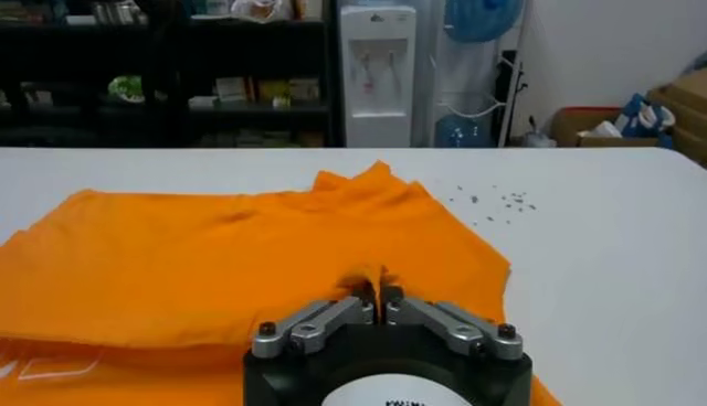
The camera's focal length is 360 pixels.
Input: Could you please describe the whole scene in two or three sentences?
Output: A white table with rounded corners fills the middle of the view, with an orange garment spread across it and a few small dark specks lying to the right. A black and silver robot gripper reaches in from the bottom edge. Behind the table are dark shelves, a white water dispenser, large blue water bottles and some cardboard boxes.
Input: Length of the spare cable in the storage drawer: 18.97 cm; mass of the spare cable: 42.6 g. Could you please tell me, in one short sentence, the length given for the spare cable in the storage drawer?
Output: The spare cable's length is given as 18.97 cm.
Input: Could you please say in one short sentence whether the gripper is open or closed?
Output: The gripper's fingertips are closed, or very nearly so.
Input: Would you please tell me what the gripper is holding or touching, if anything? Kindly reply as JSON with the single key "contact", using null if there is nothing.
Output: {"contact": "orange fabric"}
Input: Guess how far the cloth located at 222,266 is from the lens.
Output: 37.3 cm
